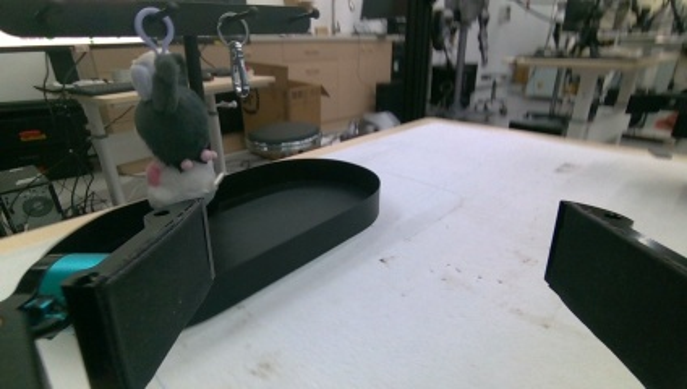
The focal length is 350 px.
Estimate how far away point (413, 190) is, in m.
0.418
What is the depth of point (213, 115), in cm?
193.7
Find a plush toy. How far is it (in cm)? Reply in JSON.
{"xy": [170, 117], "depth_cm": 26.8}
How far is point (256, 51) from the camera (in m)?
2.585
